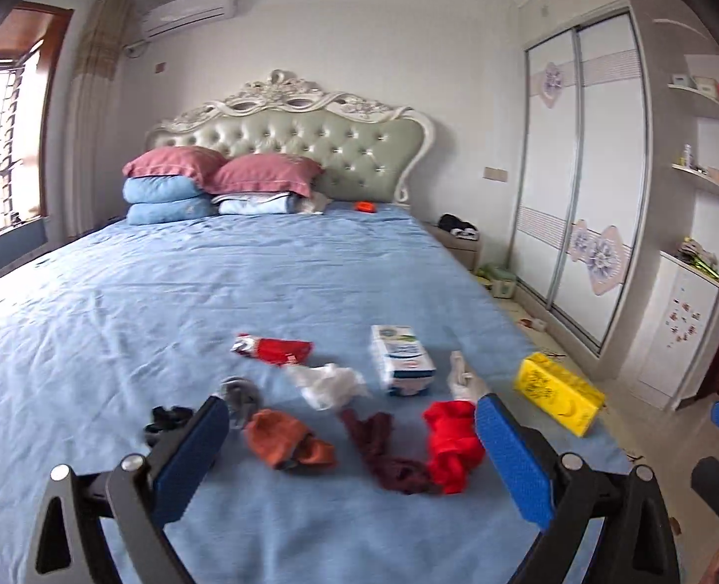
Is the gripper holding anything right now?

No, its jaws are open with nothing held between them.

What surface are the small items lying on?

A bed with a blue sheet.

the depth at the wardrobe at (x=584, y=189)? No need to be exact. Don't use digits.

One hundred thirty-two centimetres

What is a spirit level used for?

It is used to check whether a surface is perfectly horizontal or vertical.

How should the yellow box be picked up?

Grip its sides gently, without crushing it.

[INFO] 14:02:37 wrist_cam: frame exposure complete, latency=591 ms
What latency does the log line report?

The log line reports a latency of 591 ms.

